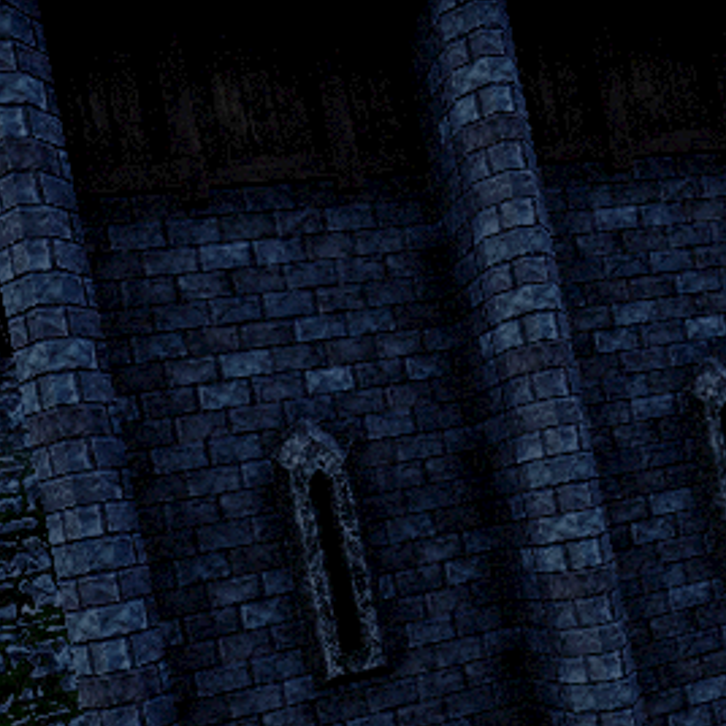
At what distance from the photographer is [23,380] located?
16.2 feet

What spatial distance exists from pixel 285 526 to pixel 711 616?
3471 millimetres

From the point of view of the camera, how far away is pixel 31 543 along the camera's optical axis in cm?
1197

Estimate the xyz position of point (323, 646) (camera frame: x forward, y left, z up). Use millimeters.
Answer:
(5591, 271, -1917)

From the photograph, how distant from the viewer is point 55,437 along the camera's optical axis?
4.79m

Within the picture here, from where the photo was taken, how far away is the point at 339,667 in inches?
220

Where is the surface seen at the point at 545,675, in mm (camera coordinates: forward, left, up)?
(5710, -1265, -2170)

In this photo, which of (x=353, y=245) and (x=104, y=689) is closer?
(x=104, y=689)

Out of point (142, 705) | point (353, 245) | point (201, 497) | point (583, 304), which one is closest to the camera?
point (142, 705)

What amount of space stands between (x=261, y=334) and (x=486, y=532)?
84.1 inches

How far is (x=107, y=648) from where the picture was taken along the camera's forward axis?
14.9 ft

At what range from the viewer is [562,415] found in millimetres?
5693

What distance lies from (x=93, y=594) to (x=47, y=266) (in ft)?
6.02

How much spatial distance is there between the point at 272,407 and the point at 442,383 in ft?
4.20

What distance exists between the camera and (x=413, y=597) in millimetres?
5955

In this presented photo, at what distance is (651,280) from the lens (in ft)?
23.4

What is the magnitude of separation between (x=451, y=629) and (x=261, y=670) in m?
1.40

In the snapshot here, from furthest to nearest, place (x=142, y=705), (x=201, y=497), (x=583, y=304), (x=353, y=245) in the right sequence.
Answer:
(x=583, y=304), (x=353, y=245), (x=201, y=497), (x=142, y=705)

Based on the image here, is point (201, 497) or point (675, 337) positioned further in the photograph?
point (675, 337)

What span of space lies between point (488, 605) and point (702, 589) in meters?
1.83

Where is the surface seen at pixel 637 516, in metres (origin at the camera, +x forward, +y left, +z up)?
(6.61, -2.12, -1.21)

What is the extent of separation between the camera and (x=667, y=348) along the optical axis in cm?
705
